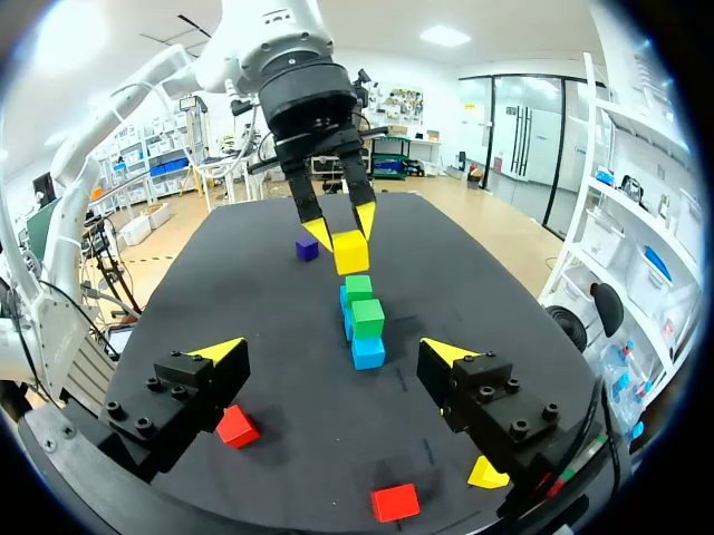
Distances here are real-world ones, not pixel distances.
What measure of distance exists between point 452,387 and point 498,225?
308.2cm

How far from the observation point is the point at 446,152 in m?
4.342

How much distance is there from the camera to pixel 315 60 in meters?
0.147

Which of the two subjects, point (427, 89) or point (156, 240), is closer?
point (156, 240)

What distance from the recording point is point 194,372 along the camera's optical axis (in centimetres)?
5.7

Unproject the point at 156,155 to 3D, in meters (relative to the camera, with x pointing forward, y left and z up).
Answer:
(3.164, 3.538, 1.998)

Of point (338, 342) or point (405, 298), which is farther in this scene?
point (405, 298)

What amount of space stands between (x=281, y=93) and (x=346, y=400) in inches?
10.49

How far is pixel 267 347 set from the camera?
262 mm

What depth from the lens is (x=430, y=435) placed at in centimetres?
16.7

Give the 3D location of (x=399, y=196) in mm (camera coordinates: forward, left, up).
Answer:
(726, -190, 202)

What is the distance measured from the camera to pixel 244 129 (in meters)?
1.786

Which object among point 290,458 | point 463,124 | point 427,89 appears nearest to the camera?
point 290,458

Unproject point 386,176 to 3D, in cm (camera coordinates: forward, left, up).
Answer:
(392.8, -80.3, 145.7)

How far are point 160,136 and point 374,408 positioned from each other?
16.516 feet

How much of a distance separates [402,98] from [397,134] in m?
0.779

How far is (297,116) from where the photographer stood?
0.140m

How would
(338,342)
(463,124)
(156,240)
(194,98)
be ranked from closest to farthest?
(338,342) → (156,240) → (194,98) → (463,124)

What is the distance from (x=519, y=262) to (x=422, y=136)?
3461mm

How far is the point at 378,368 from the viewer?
0.240m

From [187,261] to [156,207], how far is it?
3.221 metres

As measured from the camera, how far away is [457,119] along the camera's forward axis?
3982 millimetres

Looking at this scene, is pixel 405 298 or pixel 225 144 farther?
pixel 225 144
